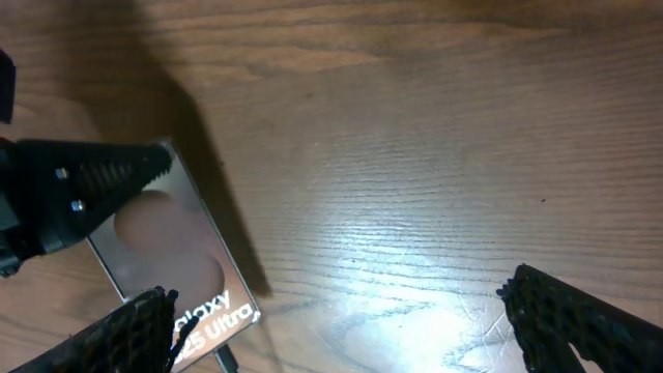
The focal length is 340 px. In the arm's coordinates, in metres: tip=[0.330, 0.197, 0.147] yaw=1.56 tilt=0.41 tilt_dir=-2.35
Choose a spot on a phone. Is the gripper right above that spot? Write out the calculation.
Phone: pixel (157, 245)
Going straight down, the gripper lands at: (394, 202)
Error right in the image ≈ -0.165 m
Error up in the image ≈ -0.032 m
Image right, in the arm's axes = (cos(yaw), sin(yaw)) = (cos(1.56), sin(1.56)) = (0.011, 1.000)
Image up, in the arm's axes = (-sin(yaw), cos(yaw)) = (-1.000, 0.011)
Move = error right × image right + error up × image up = -0.165 × (0.011, 1.000) + (-0.032) × (-1.000, 0.011) = (0.030, -0.165) m
Goal = tip + move = (0.330, 0.197) + (0.030, -0.165) = (0.360, 0.032) m
Length of the move = √(0.030² + (-0.165)²) = 0.168 m
Lined up (within 0.02 m)? 0.168 ≥ 0.02, so no
